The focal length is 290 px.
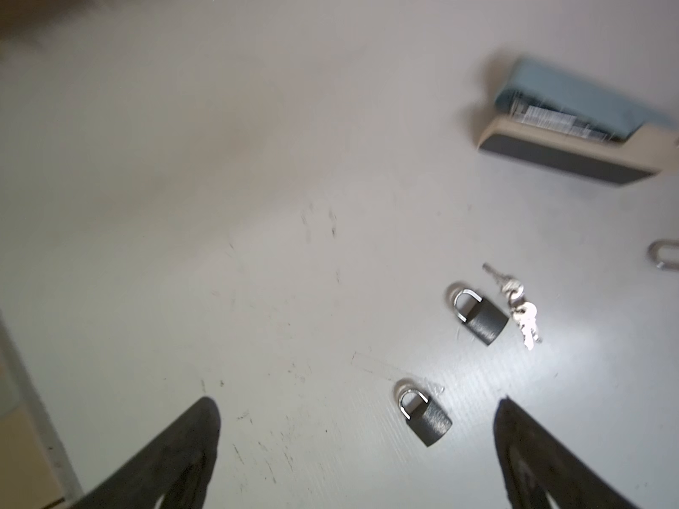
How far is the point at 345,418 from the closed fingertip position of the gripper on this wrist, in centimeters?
19.7

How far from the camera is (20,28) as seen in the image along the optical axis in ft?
0.94

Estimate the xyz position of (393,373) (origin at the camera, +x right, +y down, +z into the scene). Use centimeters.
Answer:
(5.2, 10.4, 26.3)

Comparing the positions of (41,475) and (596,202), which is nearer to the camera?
(596,202)

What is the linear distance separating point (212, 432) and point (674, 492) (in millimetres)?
416

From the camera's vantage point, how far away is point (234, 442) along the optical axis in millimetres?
276

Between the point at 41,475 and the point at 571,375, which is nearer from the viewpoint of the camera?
the point at 571,375

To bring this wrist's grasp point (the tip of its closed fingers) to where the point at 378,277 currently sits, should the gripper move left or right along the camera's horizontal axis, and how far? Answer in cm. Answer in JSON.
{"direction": "right", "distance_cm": 3.2}

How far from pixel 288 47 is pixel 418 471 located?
1.283ft

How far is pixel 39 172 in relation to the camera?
286 millimetres

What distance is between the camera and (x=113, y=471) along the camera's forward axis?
28.5 cm

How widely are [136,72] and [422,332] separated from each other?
351mm

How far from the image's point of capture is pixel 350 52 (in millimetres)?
262

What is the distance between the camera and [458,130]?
10.05 inches

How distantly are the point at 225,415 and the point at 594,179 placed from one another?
1.298 feet

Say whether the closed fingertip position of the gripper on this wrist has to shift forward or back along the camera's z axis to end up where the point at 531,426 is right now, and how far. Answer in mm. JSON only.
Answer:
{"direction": "back", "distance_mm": 20}

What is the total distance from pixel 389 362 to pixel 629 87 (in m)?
0.32

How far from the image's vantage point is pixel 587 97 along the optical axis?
21.4 centimetres

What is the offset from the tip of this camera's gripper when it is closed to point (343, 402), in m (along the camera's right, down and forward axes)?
(0.000, 0.080, 0.173)

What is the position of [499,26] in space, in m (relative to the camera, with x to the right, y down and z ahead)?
(0.148, -0.196, 0.252)

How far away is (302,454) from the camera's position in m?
0.27

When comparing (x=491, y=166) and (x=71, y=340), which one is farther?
(x=71, y=340)

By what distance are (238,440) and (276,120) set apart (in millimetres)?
284

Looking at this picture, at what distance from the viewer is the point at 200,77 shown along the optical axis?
273mm

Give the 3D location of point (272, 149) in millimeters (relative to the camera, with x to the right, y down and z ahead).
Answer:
(-61, -91, 269)
